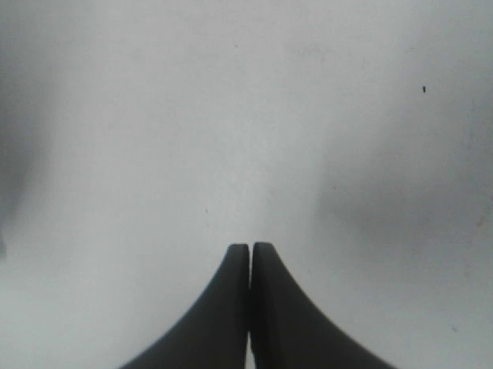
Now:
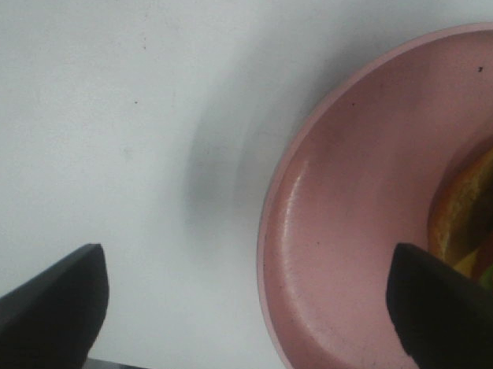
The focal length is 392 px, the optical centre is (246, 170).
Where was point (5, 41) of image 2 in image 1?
[329, 270]
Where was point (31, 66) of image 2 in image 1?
[353, 293]
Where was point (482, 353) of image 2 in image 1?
on the gripper
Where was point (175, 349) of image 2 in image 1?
out of view
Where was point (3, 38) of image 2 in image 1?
[327, 268]
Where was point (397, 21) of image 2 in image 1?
out of view
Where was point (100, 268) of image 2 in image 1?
on the gripper
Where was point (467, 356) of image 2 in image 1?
on the gripper
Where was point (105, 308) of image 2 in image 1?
on the gripper
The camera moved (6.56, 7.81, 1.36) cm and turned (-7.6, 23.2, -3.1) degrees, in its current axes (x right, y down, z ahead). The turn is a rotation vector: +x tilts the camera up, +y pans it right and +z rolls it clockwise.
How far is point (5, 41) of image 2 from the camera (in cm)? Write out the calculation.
In image 1: (329, 270)
Lens distortion: small
Corrected for the turn = (329, 270) rotated by (7.6, -23.2, 3.1) degrees = (164, 215)
Disparity in y = 215 - 41 = 174 px
Pixels from centre = 215 - 170 = 45 px
Depth = (focal length * move down - pixels from centre * move ahead) / disparity = (392 * 7.81 - 45 * 1.36) / 174 = (3061.52 - 61.2) / 174 = 3000.32 / 174 = 17.2 cm
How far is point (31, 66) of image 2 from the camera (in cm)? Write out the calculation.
In image 1: (353, 293)
Lens distortion: small
Corrected for the turn = (353, 293) rotated by (7.6, -23.2, 3.1) degrees = (185, 236)
Disparity in y = 236 - 66 = 170 px
Pixels from centre = 236 - 170 = 66 px
Depth = (focal length * move down - pixels from centre * move ahead) / disparity = (392 * 7.81 - 66 * 1.36) / 170 = (3061.52 - 89.76) / 170 = 2971.76 / 170 = 17.5 cm
